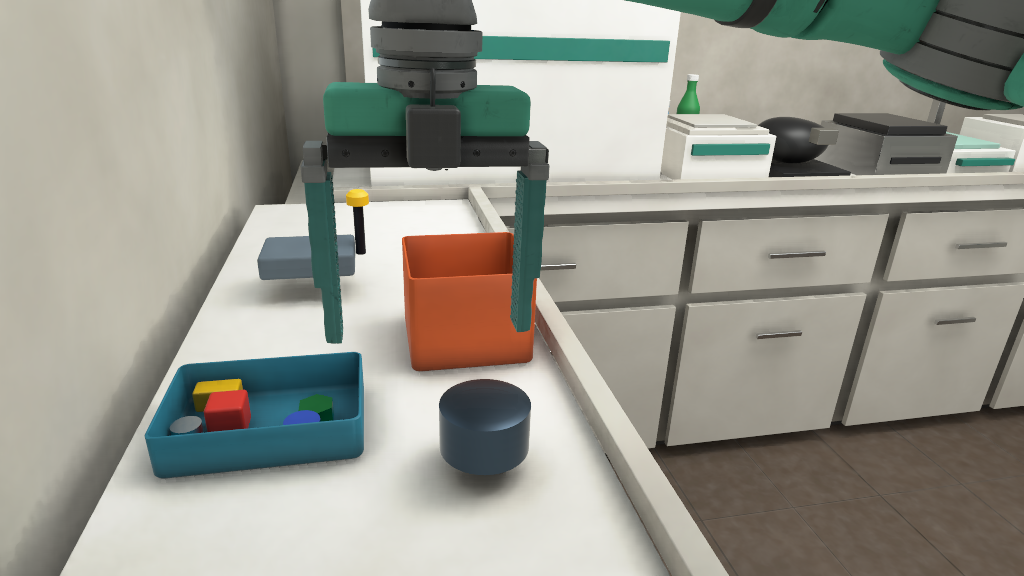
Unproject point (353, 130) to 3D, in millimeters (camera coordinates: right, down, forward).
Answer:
(-98, -97, 394)

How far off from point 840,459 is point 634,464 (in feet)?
6.035

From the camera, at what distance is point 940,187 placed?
6.066 ft

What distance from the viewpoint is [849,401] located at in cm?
216.9

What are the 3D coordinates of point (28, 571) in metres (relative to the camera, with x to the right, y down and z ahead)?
(-0.411, 0.241, 0.544)

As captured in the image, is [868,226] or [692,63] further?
[692,63]

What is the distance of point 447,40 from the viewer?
37.6cm

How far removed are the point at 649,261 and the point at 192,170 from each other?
1.155 meters

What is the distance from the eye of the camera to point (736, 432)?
6.896ft

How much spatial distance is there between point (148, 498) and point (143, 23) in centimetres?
67.3

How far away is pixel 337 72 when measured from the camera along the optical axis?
2350mm

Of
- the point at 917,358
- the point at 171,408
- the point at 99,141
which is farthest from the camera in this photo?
the point at 917,358

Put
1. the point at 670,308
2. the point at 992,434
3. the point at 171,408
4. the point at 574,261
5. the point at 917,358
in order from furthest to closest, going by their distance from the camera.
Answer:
the point at 992,434 → the point at 917,358 → the point at 670,308 → the point at 574,261 → the point at 171,408

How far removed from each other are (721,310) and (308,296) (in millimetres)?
1289

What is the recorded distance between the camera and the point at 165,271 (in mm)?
938

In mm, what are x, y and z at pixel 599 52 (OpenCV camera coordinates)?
(206, -555, 1506)

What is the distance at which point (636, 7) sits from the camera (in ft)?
4.881

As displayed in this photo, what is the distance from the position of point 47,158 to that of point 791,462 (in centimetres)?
213.8

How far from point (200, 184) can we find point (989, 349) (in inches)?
97.14

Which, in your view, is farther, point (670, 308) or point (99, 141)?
point (670, 308)

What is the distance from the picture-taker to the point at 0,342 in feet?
1.714

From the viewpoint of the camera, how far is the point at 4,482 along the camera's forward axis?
517mm
